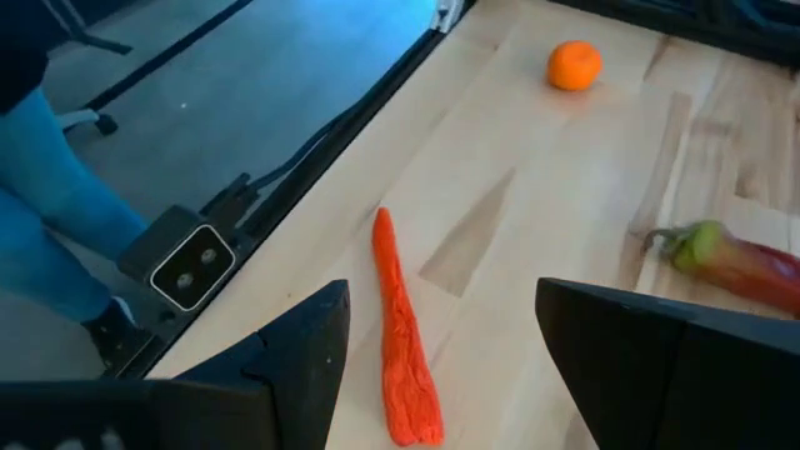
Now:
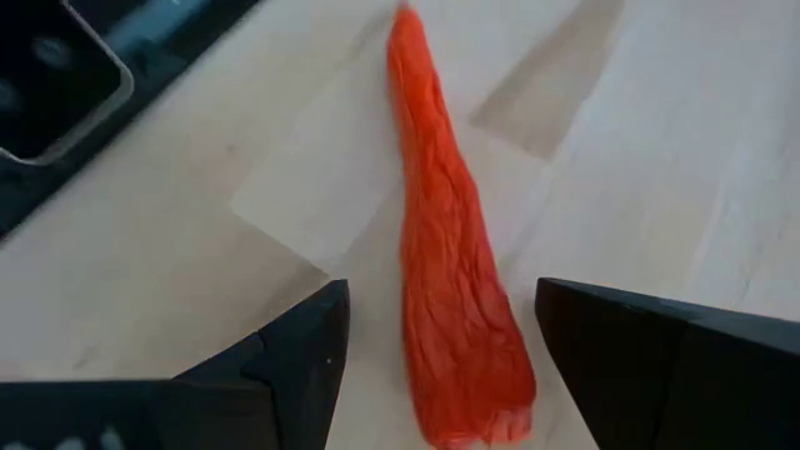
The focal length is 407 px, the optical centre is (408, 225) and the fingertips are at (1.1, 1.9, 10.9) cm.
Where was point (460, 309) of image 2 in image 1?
[408, 383]
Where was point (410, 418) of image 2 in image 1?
[385, 437]
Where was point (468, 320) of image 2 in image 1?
[409, 391]
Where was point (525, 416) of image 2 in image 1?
[438, 430]
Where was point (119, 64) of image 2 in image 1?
[229, 250]
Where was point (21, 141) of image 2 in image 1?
[187, 301]
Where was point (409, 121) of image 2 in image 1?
[384, 277]
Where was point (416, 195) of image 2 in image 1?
[389, 324]
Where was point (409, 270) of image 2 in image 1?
[385, 363]
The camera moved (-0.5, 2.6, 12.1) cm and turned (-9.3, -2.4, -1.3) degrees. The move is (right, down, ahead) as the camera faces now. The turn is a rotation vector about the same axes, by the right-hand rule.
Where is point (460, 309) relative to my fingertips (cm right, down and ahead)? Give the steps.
Match in image 1: (408, 383)
Lens distortion: small
Without the rotation = (408, 383) rotated by (9.3, 2.4, 1.3) degrees = (422, 311)
Shift in x = 422 − 460 = -38 px
Pixels from centre = 422 − 408 = 14 px
Depth = (focal length × move right − pixels from centre × move ahead) ÷ shift = (407 × (-0.5) − 14 × 12.1) ÷ (-38) = (-203.5 − 169.4) ÷ (-38) = -372.9 ÷ (-38) = 9.8 cm
Right of the camera = (x − centre x) × depth ÷ focal length = (460 − 408) × 9.8 ÷ 407 = 1.3 cm
Down from the camera = (y − centre y) × depth ÷ focal length = (309 − 225) × 9.8 ÷ 407 = 2.0 cm
Offset = (right, down, depth) − fingertips = (1.3, 2.0, 9.8) − (1.1, 1.9, 10.9) = (0.2, 0.1, -1.1) cm
If I closed now, would that point be between the fingertips? yes
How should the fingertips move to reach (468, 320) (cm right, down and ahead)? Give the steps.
Match in image 1: (409, 391)
Lens distortion: small
Without the rotation = (409, 391) rotated by (9.3, 2.4, 1.3) degrees = (423, 318)
Shift in x = 423 − 468 = -45 px
Pixels from centre = 423 − 408 = 15 px
Depth = (focal length × move right − pixels from centre × move ahead) ÷ shift = (407 × (-0.5) − 15 × 12.1) ÷ (-45) = (-203.5 − 181.5) ÷ (-45) = -385 ÷ (-45) = 8.6 cm
Right of the camera = (x − centre x) × depth ÷ focal length = (468 − 408) × 8.6 ÷ 407 = 1.3 cm
Down from the camera = (y − centre y) × depth ÷ focal length = (320 − 225) × 8.6 ÷ 407 = 2.0 cm
Offset = (right, down, depth) − fingertips = (1.3, 2.0, 8.6) − (1.1, 1.9, 10.9) = (0.2, 0.1, -2.3) cm
If I closed now, would that point be between the fingertips? yes
